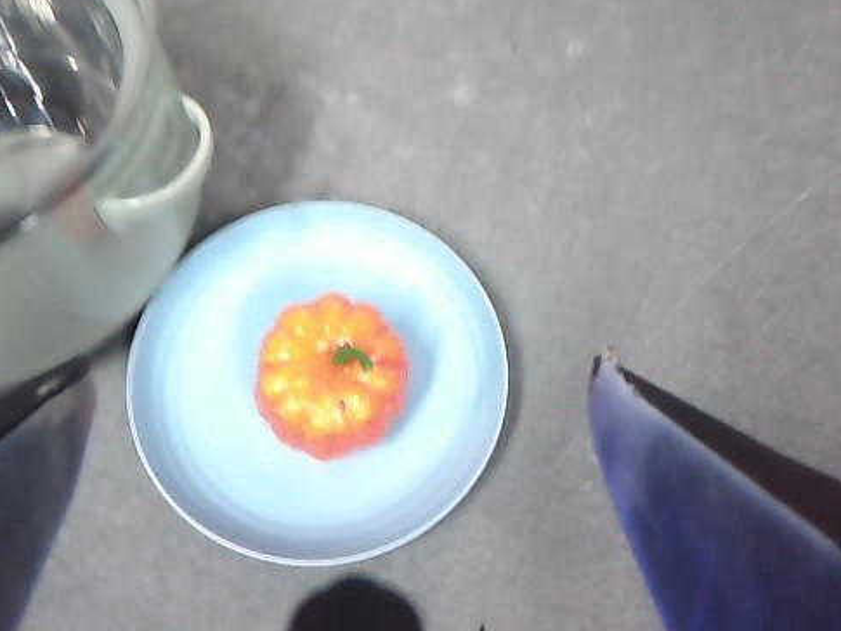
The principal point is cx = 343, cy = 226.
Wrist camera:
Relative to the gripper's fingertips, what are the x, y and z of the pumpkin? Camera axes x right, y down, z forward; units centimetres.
[-0.5, 4.6, 23.9]
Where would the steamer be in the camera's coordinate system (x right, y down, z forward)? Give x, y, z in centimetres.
[-13.8, 2.4, 35.3]
